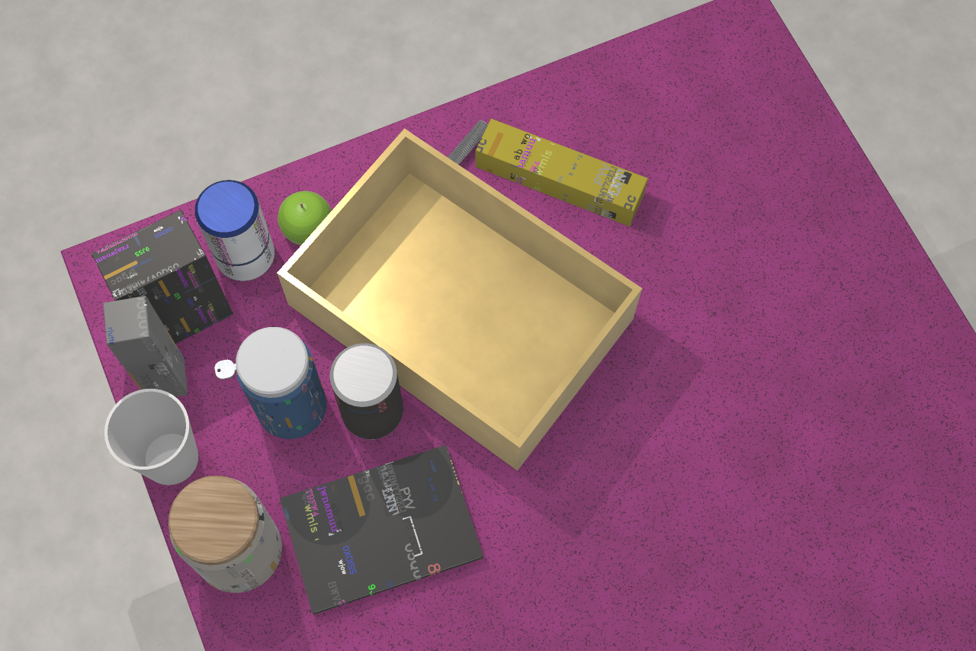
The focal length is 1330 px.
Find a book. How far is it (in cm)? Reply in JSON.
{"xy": [380, 529], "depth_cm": 135.5}
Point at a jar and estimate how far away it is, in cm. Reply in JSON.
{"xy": [280, 382], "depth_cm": 126.6}
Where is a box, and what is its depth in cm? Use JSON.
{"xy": [166, 275], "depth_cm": 129.8}
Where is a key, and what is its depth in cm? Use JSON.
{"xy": [225, 369], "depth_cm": 142.6}
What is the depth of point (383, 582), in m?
1.335
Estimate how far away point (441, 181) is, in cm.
146.9
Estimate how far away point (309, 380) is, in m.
1.291
